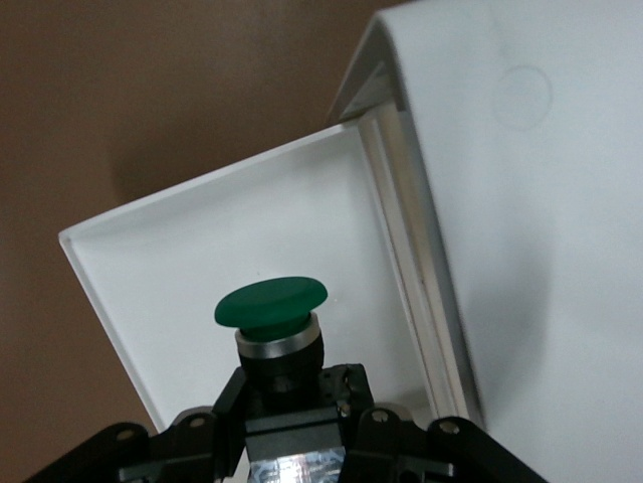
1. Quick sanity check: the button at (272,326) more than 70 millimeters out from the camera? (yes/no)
yes
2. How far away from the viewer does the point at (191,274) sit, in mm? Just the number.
320
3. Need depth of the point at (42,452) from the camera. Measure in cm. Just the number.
42.2
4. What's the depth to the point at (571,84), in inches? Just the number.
4.5
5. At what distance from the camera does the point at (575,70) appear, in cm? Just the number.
11.3
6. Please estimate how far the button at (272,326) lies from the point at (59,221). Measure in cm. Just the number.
35.3
